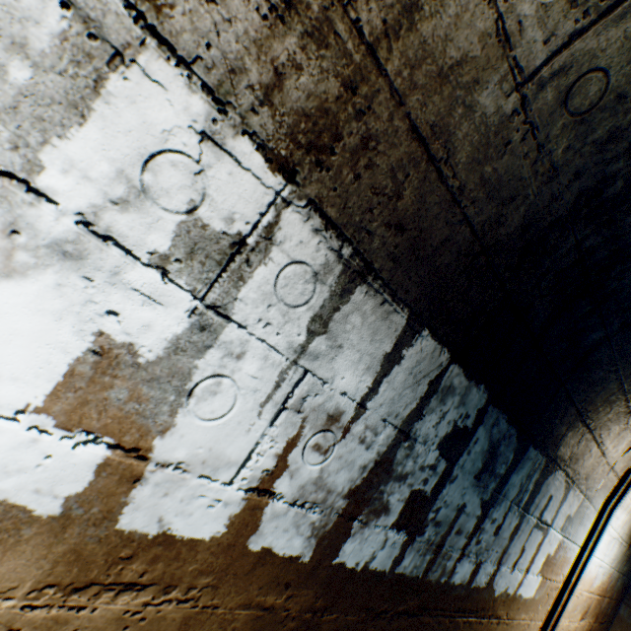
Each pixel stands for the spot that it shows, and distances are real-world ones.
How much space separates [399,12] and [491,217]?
624mm

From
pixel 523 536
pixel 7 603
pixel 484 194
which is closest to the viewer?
pixel 7 603

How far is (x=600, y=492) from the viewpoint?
2.61 meters

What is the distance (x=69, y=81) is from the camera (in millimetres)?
487

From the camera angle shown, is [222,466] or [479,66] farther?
[479,66]

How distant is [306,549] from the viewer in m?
0.98

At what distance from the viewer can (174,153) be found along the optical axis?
577 mm

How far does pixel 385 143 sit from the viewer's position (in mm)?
793

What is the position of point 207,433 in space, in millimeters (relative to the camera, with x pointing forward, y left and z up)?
(731, 250, -273)

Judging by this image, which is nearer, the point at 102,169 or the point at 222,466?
the point at 102,169

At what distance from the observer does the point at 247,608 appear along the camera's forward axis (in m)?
0.91

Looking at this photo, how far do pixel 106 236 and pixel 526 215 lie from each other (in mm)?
1248

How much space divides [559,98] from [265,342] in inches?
43.1

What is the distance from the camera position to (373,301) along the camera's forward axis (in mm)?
899

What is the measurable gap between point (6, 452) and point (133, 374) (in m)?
0.23

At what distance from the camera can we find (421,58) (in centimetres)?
76

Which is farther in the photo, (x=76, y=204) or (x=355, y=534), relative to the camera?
(x=355, y=534)

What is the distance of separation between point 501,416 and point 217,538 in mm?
1278

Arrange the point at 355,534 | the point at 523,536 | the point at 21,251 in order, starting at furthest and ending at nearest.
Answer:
the point at 523,536
the point at 355,534
the point at 21,251

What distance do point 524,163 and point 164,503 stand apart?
138 cm

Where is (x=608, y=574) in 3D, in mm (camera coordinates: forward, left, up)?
(3600, -3347, -2953)

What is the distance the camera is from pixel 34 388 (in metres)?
0.55

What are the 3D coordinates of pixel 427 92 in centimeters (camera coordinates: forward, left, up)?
(80, -28, 56)
